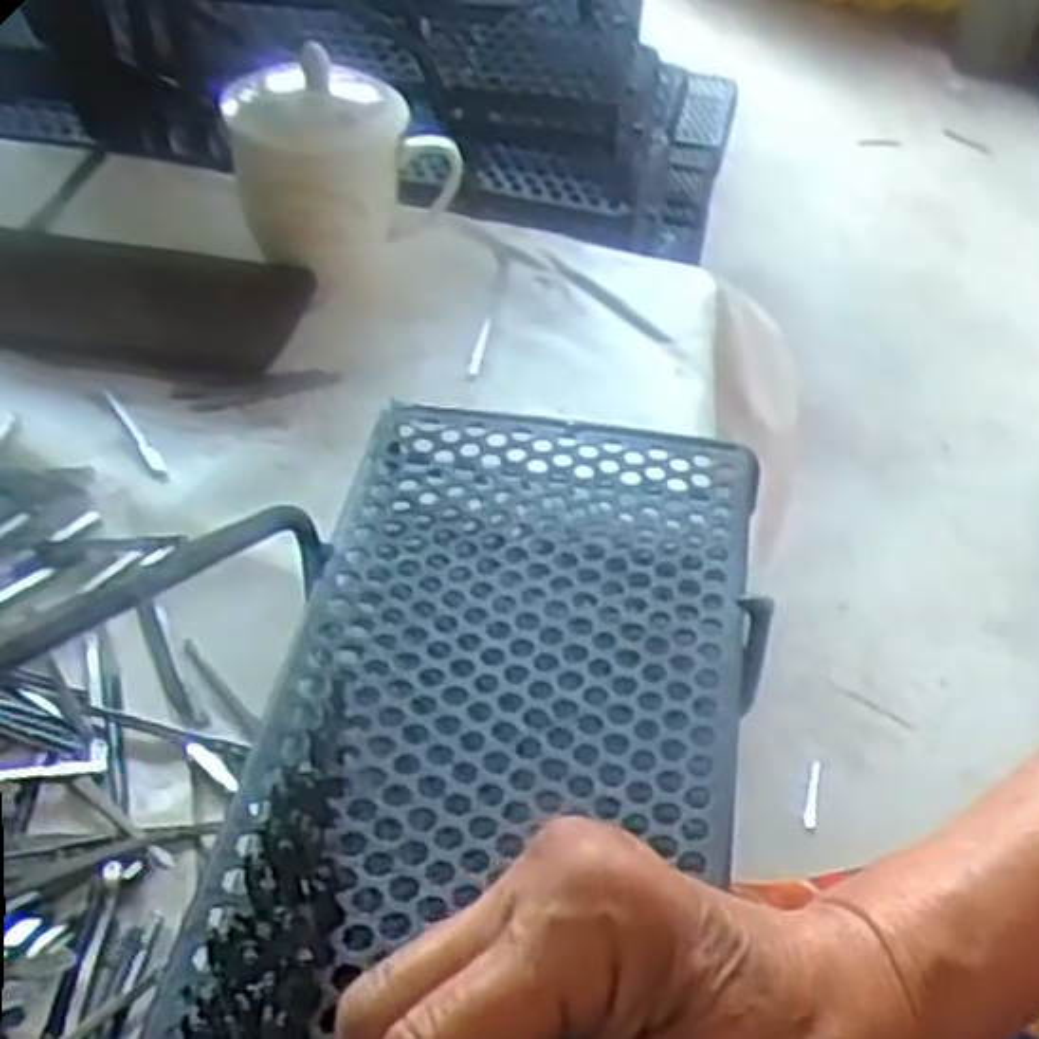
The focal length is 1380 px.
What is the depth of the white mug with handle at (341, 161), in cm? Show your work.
Endpoints: (239, 77), (374, 257)
Real size ≈ 11.6 cm
Size in pixels = sqrt((374 - 239)^2 + (257 - 77)^2) = 225 px
Depth = focal length * real size / size in pixels = 1380 * 11.6 / 225 = 71.1 cm
